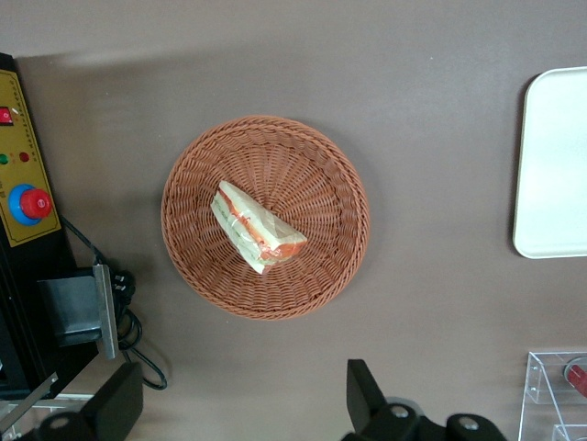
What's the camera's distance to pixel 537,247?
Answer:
53.4 centimetres
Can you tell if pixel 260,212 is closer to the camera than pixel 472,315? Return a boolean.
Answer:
True
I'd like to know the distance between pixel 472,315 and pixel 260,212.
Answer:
38.4 centimetres
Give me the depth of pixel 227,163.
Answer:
51.9 centimetres
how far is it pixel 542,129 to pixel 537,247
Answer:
17.4 centimetres
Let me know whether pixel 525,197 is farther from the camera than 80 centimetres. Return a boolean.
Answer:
False
